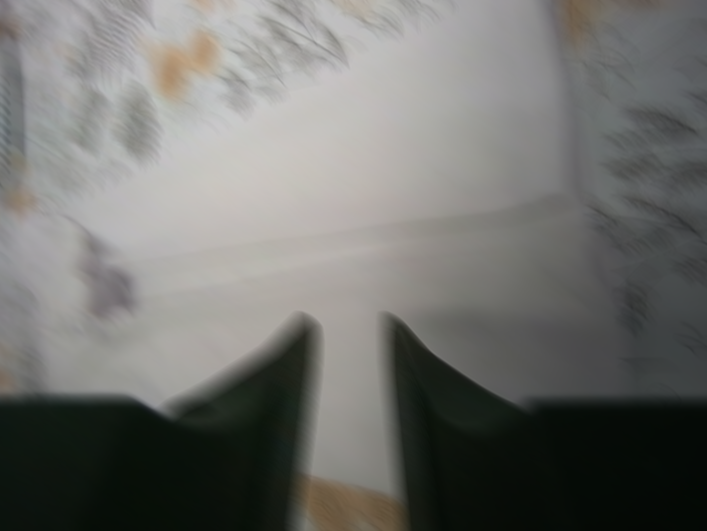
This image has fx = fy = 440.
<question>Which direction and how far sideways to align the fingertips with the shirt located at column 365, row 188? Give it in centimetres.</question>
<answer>Right 0.7 centimetres</answer>
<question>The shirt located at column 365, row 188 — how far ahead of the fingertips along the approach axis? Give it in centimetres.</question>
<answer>About 9.6 centimetres</answer>
